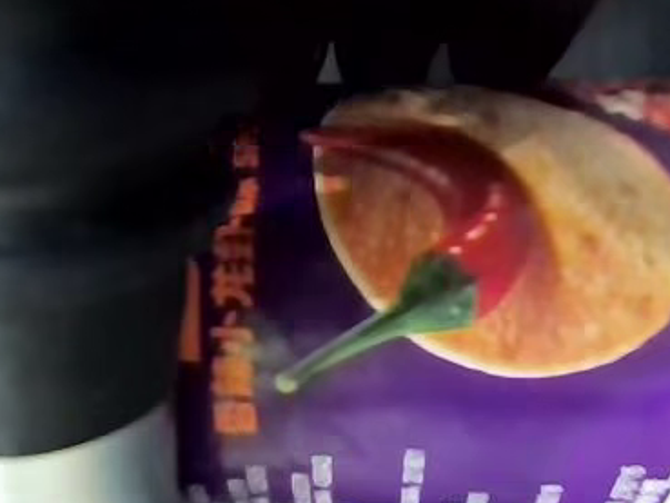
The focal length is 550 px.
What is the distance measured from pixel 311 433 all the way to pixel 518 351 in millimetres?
29

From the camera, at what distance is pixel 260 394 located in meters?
0.07

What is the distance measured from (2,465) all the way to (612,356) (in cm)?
7.5

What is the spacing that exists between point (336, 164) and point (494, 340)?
31mm

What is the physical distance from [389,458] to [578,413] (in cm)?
2.5

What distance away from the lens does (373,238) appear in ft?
0.24

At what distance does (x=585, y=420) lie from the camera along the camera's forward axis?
75 millimetres

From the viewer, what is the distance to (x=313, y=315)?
7.2cm

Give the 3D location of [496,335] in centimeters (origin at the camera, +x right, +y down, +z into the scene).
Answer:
(2.1, 1.1, 7.3)

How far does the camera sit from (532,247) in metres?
0.07

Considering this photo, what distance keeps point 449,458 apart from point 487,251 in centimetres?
2.9

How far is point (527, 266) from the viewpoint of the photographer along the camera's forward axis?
0.242 ft

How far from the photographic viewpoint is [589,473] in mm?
77

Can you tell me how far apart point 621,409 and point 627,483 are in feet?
0.04

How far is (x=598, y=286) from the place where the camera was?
0.242 feet

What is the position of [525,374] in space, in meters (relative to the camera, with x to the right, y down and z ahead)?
(0.025, 0.016, 0.074)

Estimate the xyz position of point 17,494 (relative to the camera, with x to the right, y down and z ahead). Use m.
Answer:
(-0.036, 0.027, 0.057)

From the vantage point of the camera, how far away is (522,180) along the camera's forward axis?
7.6 centimetres
